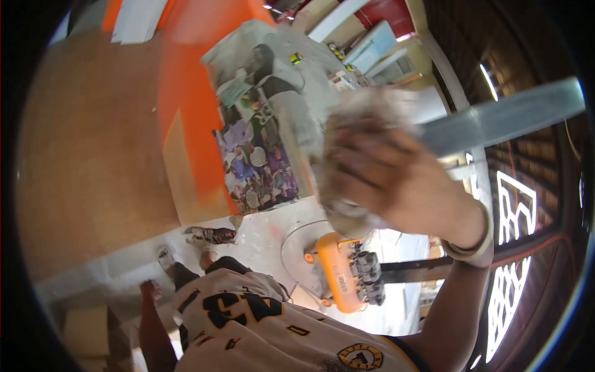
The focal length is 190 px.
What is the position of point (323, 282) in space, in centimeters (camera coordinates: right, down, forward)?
(20.1, 111.5, 192.9)

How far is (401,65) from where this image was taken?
17.402ft

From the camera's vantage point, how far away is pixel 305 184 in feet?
1.039

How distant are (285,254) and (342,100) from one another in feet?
5.394

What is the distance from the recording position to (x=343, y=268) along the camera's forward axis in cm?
159.5

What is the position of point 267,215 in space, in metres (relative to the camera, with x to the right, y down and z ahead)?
(-0.324, 0.279, 1.601)

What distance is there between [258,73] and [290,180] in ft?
0.727

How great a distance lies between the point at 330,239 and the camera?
1.662 m

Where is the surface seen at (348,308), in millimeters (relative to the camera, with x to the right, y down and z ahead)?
(440, 1281, 1610)

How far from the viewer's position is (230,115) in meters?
0.365

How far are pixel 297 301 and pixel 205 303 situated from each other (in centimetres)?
140.3

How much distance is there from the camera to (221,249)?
47.74 inches

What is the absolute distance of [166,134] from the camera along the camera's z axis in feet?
2.960

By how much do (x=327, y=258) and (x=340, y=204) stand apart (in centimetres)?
161.9

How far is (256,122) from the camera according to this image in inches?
13.57

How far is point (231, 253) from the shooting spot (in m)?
1.247
